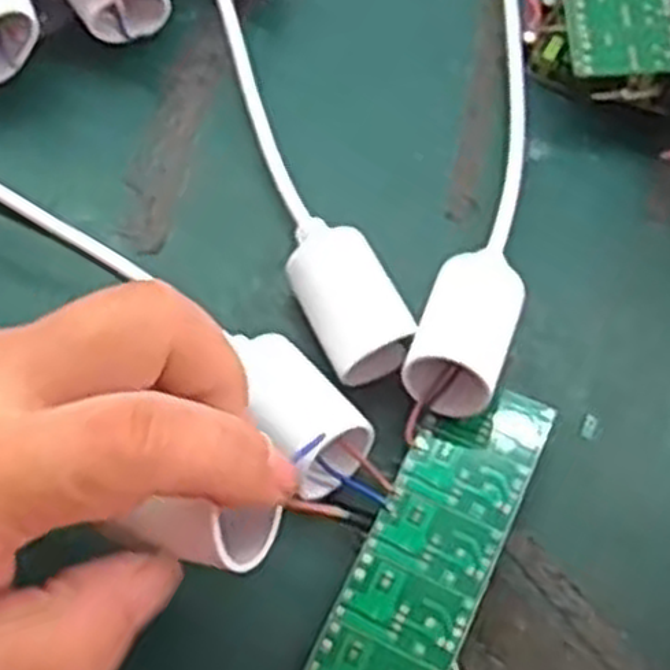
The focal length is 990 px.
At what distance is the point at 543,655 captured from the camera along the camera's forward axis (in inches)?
11.44

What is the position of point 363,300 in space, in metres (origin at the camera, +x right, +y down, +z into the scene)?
(0.009, -0.011, 0.304)

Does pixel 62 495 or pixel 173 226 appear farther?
pixel 173 226

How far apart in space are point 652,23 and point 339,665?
0.237 metres

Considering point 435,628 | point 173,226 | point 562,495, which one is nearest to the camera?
point 435,628

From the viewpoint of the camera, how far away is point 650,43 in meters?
0.337

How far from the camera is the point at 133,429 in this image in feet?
0.655

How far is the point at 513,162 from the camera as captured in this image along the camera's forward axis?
0.341 metres

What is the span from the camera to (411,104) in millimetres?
368

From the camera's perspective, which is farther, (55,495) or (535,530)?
(535,530)

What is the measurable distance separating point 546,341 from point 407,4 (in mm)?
155

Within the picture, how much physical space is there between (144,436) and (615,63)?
22.4 centimetres

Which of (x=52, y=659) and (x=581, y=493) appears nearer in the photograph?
(x=52, y=659)

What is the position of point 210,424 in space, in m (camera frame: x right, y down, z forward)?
(-0.026, 0.018, 0.208)

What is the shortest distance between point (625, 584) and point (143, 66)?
24.8 cm

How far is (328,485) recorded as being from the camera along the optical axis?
0.298 metres

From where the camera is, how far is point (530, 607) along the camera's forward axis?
0.967 ft

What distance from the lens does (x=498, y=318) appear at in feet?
0.996

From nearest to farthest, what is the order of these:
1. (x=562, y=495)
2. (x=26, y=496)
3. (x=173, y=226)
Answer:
(x=26, y=496) < (x=562, y=495) < (x=173, y=226)

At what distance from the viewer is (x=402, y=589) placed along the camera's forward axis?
283 mm

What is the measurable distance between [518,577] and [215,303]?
5.05 inches

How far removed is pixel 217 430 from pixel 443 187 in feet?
0.562

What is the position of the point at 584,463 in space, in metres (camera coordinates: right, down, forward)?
(0.078, 0.040, 0.313)
